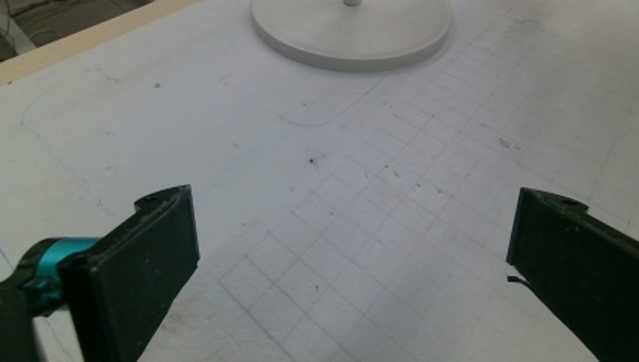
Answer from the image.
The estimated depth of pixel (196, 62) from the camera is 29.5 centimeters.
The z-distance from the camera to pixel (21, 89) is 26.9 centimeters.
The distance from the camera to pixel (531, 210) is 8.8 centimeters.
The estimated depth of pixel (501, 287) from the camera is 18.1 centimeters.
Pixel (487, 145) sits 24.4 centimeters from the camera.
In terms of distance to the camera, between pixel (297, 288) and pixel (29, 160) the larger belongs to pixel (29, 160).
